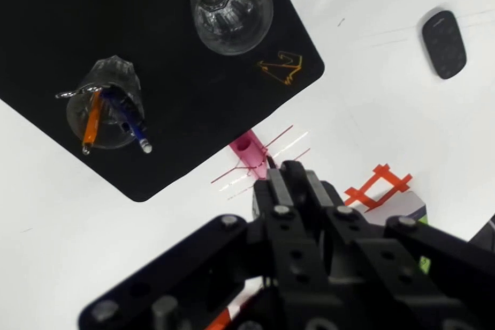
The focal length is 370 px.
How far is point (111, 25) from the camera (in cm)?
44.9
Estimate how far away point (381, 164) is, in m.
0.675
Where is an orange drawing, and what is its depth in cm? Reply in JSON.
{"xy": [283, 70], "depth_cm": 52.9}
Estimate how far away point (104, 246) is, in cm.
65.6
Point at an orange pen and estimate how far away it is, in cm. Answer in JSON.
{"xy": [95, 110], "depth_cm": 36.7}
